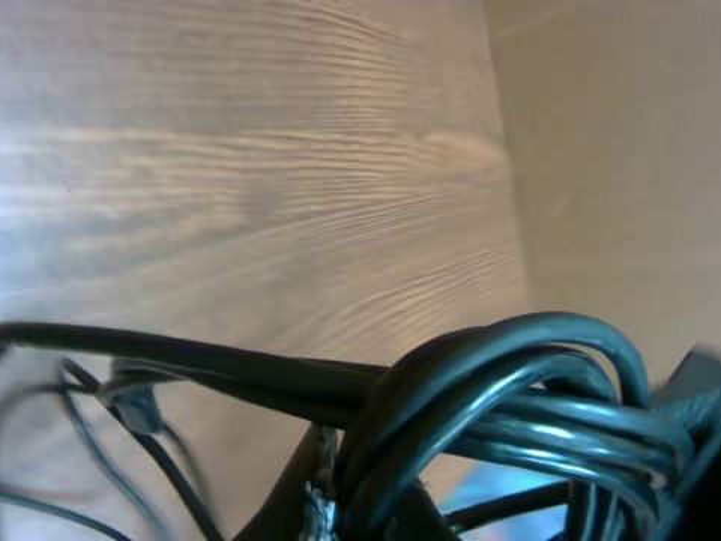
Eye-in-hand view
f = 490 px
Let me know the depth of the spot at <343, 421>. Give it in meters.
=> approximately 0.089 meters
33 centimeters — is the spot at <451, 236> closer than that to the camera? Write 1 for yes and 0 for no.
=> 0
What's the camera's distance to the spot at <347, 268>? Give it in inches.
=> approximately 18.6 inches
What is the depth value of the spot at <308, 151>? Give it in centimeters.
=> approximately 44.7 centimeters
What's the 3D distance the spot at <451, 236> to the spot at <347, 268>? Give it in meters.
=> approximately 0.207 meters
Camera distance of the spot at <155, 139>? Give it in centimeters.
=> approximately 33.5 centimeters
